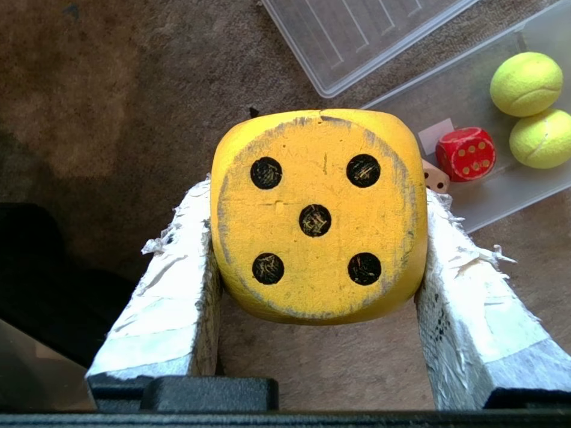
<question>Pixel (413, 342) or pixel (263, 47), which one's closer?</question>
<answer>Pixel (263, 47)</answer>
<question>I want to know how far pixel (61, 146) is from the camera. In meters, please.</question>
<answer>About 0.476 m</answer>
<question>Is pixel (129, 247) further away from the camera than pixel (559, 45)?</question>
<answer>Yep</answer>
<question>please estimate depth for pixel (36, 305)
In meters, please.</question>
<answer>About 0.299 m</answer>
<question>How far apart, point to point, are pixel (61, 146) and pixel (258, 36), in meters?</question>
<answer>About 0.276 m</answer>
<question>I want to know how far pixel (258, 36) is from the camera. In meters, please.</question>
<answer>About 0.434 m</answer>
<question>Report the point-to-point distance between pixel (263, 47) and pixel (559, 45). In meters, please.</question>
<answer>About 0.297 m</answer>
